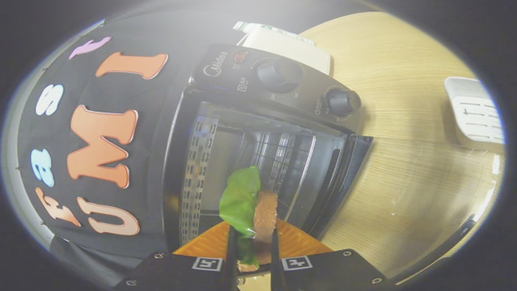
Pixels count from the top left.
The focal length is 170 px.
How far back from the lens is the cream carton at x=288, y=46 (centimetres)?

22.9 centimeters

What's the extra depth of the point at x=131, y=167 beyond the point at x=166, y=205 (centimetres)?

35.5 centimeters

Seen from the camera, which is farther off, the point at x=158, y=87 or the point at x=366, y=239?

the point at x=158, y=87

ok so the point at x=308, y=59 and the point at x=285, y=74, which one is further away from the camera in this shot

the point at x=308, y=59

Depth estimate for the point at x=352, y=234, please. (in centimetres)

14.6 centimeters

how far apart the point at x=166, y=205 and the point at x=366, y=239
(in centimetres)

20.3 centimeters

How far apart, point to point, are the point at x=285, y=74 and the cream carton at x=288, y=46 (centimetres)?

15.5 centimeters

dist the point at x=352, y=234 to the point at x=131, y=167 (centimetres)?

65.0 centimeters

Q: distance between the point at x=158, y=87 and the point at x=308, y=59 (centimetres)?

48.6 centimeters

